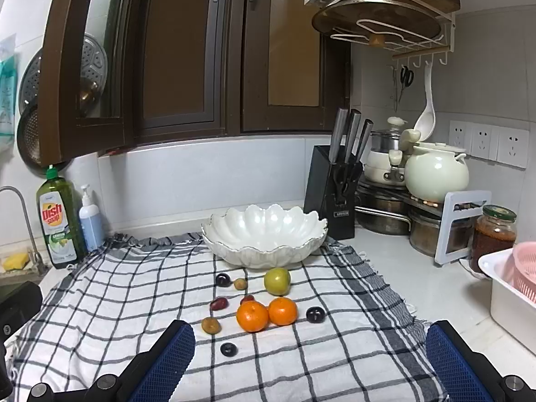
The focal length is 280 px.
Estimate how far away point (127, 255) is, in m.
0.592
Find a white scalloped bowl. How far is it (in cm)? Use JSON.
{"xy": [265, 239], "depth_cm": 69.9}
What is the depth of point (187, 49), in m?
0.669
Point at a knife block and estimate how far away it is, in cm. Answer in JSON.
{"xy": [333, 193], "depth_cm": 67.7}
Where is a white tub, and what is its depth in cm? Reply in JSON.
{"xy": [531, 328], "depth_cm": 31.0}
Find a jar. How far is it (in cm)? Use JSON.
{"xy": [492, 234], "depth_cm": 50.3}
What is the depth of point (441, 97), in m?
0.683
